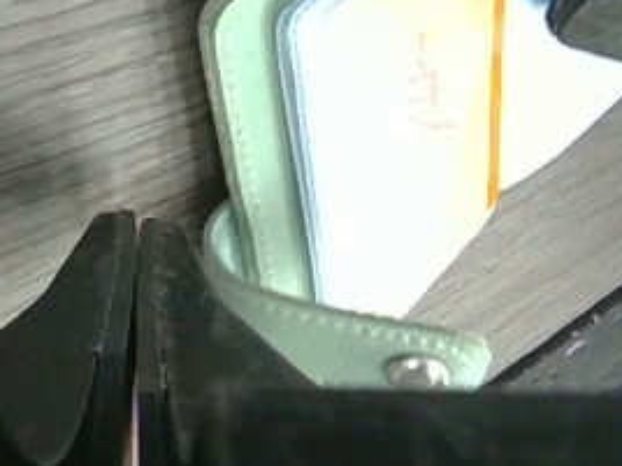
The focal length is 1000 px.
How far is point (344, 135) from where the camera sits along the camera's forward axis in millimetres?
179

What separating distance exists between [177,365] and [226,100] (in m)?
0.074

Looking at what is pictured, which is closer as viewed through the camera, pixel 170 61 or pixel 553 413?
pixel 553 413

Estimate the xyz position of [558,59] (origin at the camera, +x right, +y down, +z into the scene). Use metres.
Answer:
(0.054, -0.039, 0.231)

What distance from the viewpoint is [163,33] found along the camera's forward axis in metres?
0.145

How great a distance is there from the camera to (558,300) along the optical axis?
1.134ft

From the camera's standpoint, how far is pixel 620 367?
17.53 inches

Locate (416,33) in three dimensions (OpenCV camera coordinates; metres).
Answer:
(0.018, -0.036, 0.180)

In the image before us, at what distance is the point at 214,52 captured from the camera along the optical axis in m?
0.148

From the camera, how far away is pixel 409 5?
0.174m

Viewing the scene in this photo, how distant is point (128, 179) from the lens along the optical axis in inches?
6.17

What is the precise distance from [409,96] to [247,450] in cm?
15.9

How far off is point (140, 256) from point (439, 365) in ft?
0.193

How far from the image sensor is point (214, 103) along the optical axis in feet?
0.515

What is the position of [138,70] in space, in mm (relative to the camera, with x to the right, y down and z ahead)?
(-26, -24, 146)

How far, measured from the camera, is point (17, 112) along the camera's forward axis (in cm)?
13.2

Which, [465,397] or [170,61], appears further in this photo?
[170,61]

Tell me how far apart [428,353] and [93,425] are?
9.5 cm

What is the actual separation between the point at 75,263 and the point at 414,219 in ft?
0.353
